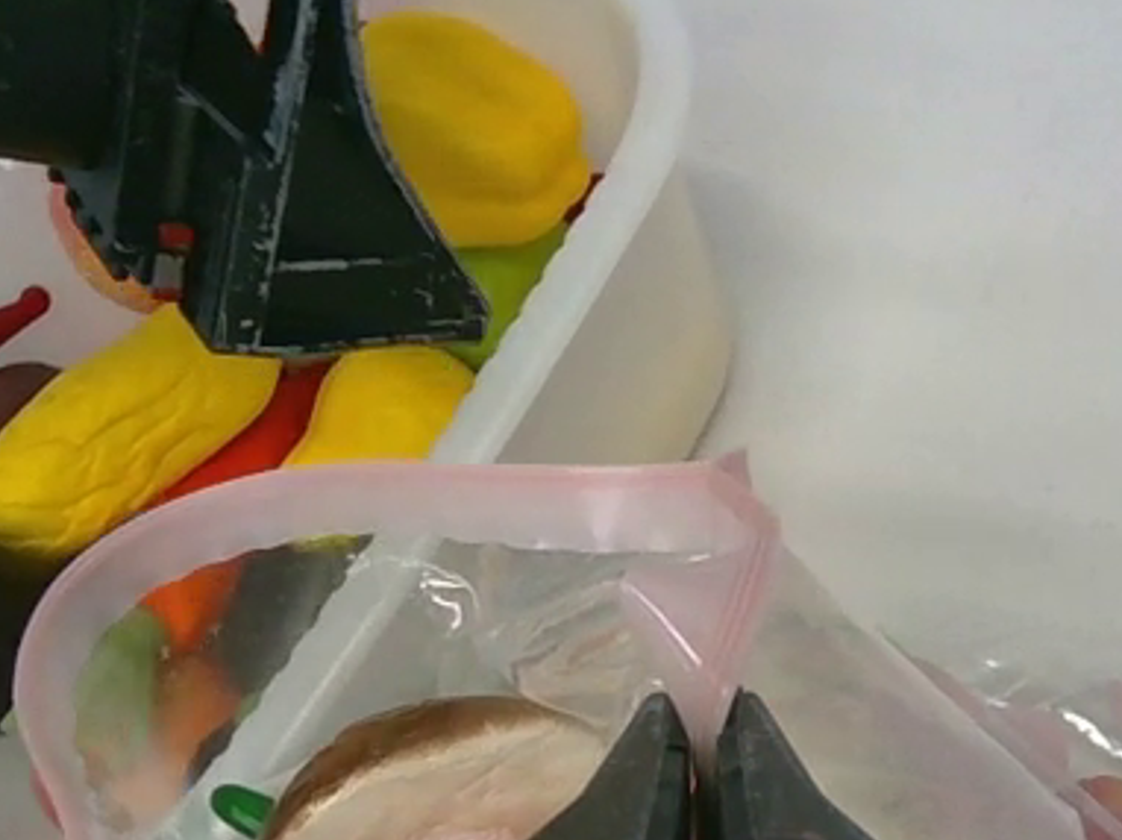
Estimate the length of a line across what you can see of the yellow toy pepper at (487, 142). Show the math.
Real size ≈ 7.9 cm
Edge pixels: (445, 16), (520, 241)
Size in the image = sqrt((520 - 445)^2 + (241 - 16)^2) = 237 px
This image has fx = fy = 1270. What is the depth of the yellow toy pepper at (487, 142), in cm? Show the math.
Depth = focal length * real size / size in the image = 1270 * 7.9 / 237 = 42.3 cm
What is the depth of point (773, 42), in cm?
54.7
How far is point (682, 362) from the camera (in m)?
0.418
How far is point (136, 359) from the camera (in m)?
0.425
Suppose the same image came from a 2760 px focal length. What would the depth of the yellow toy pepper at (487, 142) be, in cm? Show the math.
Depth = focal length * real size / size in the image = 2760 * 7.9 / 237 = 92.0 cm
